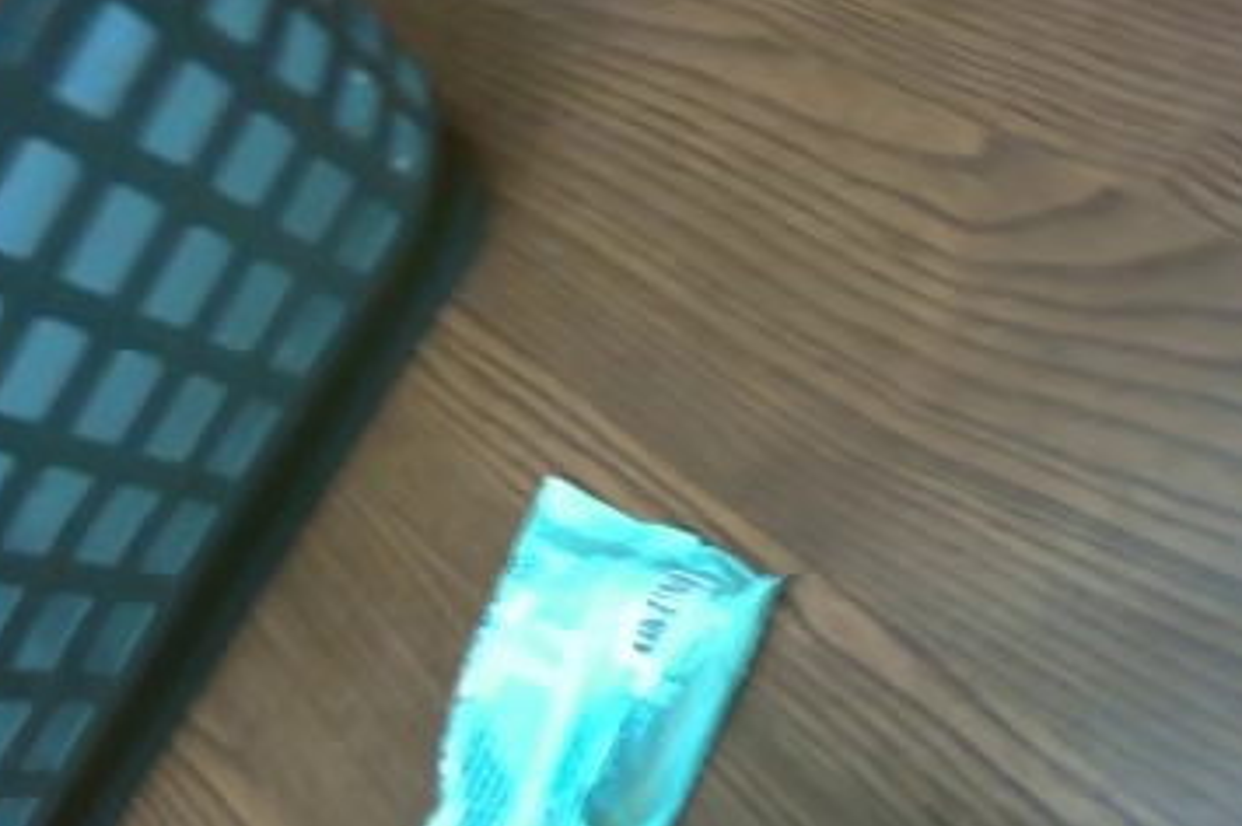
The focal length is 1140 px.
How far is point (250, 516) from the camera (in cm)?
35.8
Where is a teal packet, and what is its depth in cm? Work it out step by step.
Pixel: (617, 638)
Endpoints: (452, 709), (679, 803)
Size in the image = √((679 − 452)² + (803 − 709)²) = 246 px
Actual size ≈ 6.4 cm
Distance = focal length × actual size ÷ size in the image = 1140 × 6.4 ÷ 246 = 29.7 cm
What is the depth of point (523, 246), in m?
0.37
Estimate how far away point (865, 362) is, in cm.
30.3
